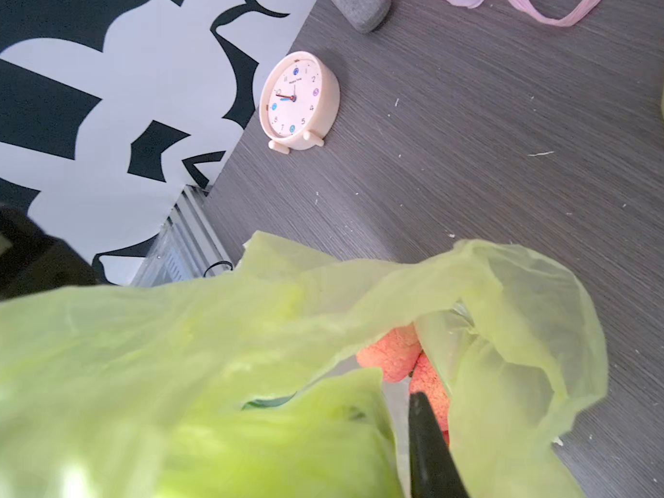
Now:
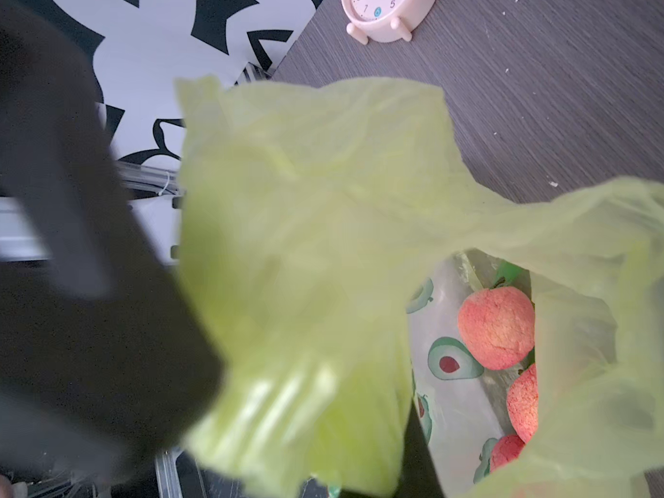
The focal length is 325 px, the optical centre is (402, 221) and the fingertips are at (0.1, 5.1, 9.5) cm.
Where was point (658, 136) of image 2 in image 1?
[511, 184]
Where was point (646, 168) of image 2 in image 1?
[510, 208]
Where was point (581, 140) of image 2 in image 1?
[462, 197]
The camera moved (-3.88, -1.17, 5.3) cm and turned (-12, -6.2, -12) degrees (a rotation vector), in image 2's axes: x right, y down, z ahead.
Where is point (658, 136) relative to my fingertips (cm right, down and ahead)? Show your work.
Same point in image 1: (511, 184)
Lens distortion: small
Without the rotation = (511, 184) rotated by (12, 6.2, 12) degrees = (570, 139)
Disparity in x = 570 − 658 = -88 px
Pixels from centre = 570 − 402 = 168 px
Depth = (focal length × move right − pixels from centre × move ahead) ÷ disparity = (325 × (-3.88) − 168 × 5.3) ÷ (-88) = (-1261 − 890.4) ÷ (-88) = -2151.4 ÷ (-88) = 24.4 cm
Right of the camera ≈ 19.4 cm
Down from the camera ≈ -6.0 cm
From the fingertips = (right, down, depth) − fingertips = (19.4, -6.0, 24.4) − (0.1, 5.1, 9.5) = (19.3, -11.1, 14.9) cm
If I closed now, would that point be between the fingertips? no
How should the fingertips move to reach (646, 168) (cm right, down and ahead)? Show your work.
Same point in image 1: (510, 208)
Lens distortion: small
Without the rotation = (510, 208) rotated by (12, 6.2, 12) degrees = (561, 165)
Disparity in x = 561 − 646 = -85 px
Pixels from centre = 561 − 402 = 159 px
Depth = (focal length × move right − pixels from centre × move ahead) ÷ disparity = (325 × (-3.88) − 159 × 5.3) ÷ (-85) = (-1261 − 842.7) ÷ (-85) = -2103.7 ÷ (-85) = 24.7 cm
Right of the camera ≈ 18.7 cm
Down from the camera ≈ -3.8 cm
From the fingertips = (right, down, depth) − fingertips = (18.7, -3.8, 24.7) − (0.1, 5.1, 9.5) = (18.6, -8.9, 15.2) cm
If I closed now, would that point be between the fingertips? no
